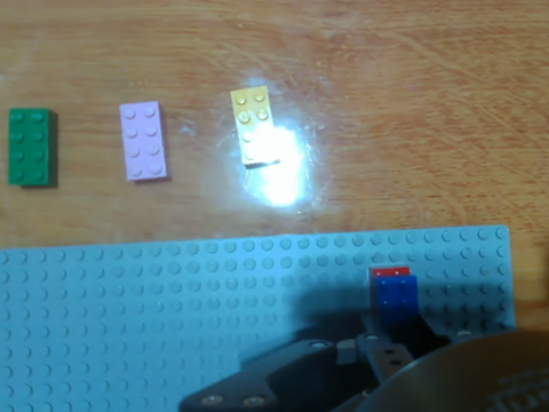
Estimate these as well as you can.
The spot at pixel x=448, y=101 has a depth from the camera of 0.23 m.
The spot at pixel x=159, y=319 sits 0.22 m from the camera.
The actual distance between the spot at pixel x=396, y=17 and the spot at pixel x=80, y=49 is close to 0.14 m.
